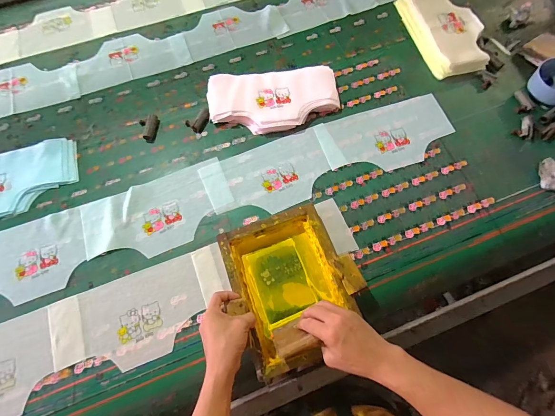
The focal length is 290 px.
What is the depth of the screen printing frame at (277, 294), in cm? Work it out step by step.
Endpoints: (267, 218), (319, 361)
True span ≈ 28.9 cm
Span in the image = √((319 − 267)² + (361 − 218)²) = 152 px
Depth = focal length × true span ÷ span in the image = 290 × 28.9 ÷ 152 = 55.1 cm
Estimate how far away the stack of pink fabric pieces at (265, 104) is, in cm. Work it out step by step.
Endpoints: (208, 107), (339, 96)
True span ≈ 32.4 cm
Span in the image = √((339 − 208)² + (107 − 96)²) = 131 px
Depth = focal length × true span ÷ span in the image = 290 × 32.4 ÷ 131 = 71.7 cm
